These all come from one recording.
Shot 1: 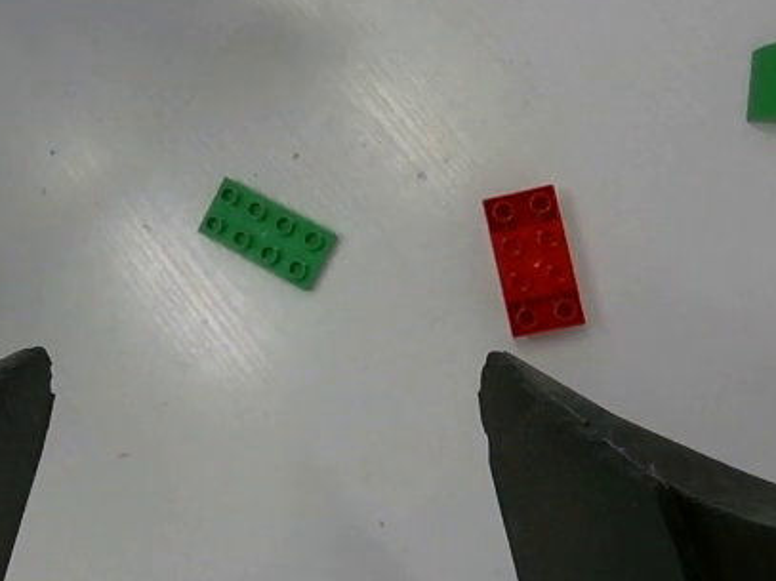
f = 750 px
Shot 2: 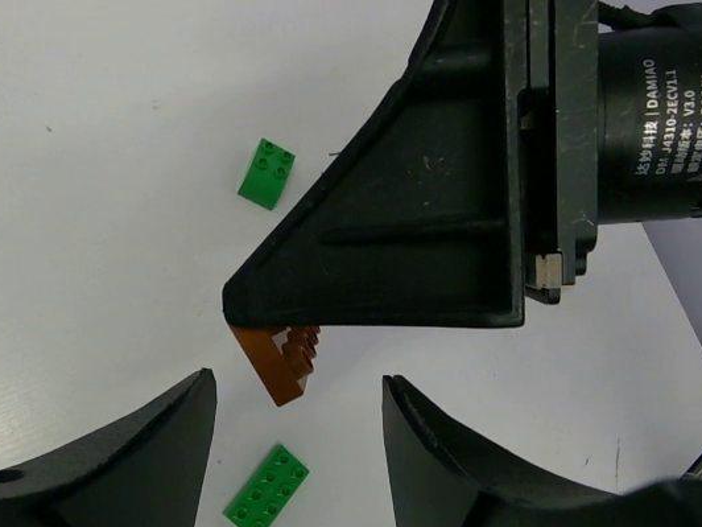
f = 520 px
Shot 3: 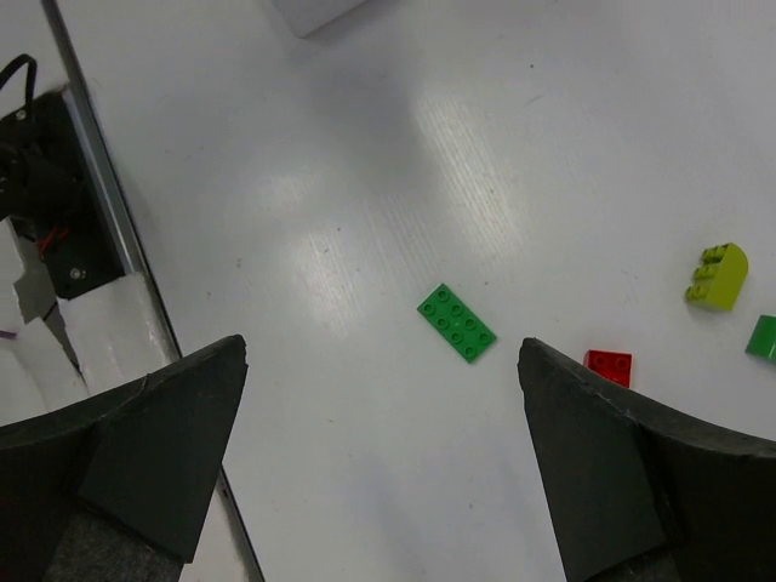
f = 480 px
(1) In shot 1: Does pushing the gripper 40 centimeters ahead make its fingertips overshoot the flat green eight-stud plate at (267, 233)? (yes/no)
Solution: Yes.
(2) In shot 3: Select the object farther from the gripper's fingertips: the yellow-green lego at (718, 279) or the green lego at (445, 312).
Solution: The yellow-green lego.
